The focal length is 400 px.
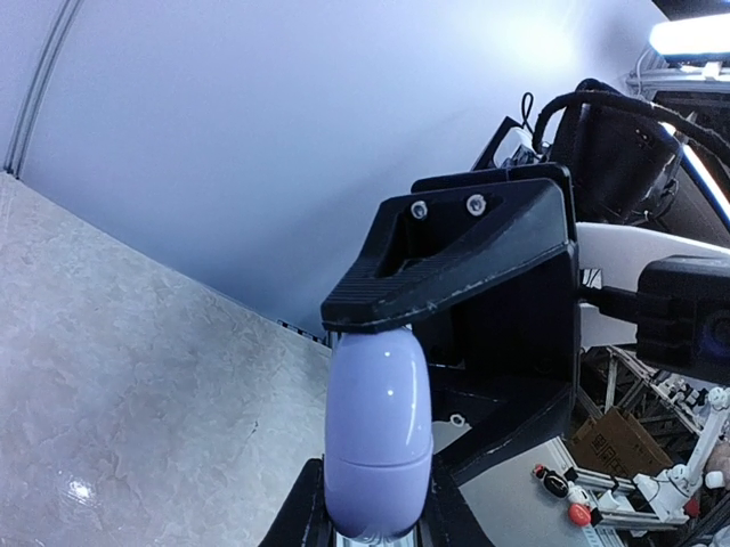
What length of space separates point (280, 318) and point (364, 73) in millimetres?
456

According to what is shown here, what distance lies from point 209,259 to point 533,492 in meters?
0.69

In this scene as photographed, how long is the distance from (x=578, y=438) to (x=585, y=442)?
0.502ft

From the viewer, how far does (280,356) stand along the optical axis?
1.889 ft

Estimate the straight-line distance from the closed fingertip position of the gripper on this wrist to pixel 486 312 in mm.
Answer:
77

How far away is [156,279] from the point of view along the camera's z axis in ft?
1.82

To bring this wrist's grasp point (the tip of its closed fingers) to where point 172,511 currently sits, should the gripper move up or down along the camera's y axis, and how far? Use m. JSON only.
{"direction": "down", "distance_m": 0.149}

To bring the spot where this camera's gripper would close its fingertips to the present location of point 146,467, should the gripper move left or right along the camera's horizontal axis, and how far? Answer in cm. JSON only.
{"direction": "left", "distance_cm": 19.7}

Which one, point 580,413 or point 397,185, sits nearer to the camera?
point 397,185

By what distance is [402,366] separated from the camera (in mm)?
73

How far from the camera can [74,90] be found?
55.0 centimetres

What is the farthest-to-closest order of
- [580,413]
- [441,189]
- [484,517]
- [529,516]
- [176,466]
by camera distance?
1. [580,413]
2. [529,516]
3. [484,517]
4. [176,466]
5. [441,189]

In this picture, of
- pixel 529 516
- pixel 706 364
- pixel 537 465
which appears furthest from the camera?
pixel 537 465

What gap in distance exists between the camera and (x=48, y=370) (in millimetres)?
305

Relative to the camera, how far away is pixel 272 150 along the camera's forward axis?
2.069 feet

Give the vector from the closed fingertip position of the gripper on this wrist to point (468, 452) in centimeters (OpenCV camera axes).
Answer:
(2.9, 0.2, 1.5)

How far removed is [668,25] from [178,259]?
0.98m

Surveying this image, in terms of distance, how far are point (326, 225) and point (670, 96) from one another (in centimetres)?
70.1

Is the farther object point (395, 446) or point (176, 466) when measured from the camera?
point (176, 466)

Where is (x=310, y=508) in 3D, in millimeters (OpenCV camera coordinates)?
(-10, 44, 67)

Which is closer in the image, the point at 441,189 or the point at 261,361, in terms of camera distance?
the point at 441,189

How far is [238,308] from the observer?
62.6 cm

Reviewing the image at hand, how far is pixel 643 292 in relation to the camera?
105 mm

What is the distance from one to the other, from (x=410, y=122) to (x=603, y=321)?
56.2 cm

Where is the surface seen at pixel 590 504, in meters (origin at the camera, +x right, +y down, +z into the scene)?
(0.431, 0.442, 0.604)

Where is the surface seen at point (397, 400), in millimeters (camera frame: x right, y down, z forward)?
(5, 22, 68)

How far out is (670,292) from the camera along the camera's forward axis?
97mm
